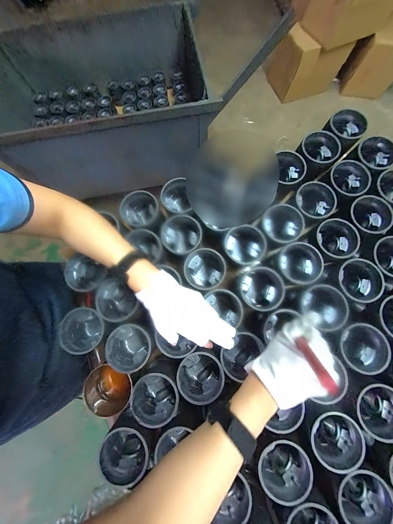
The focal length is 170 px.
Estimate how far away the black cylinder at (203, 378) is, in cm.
35.3
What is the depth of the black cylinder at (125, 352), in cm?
35.8
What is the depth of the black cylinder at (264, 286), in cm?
37.7
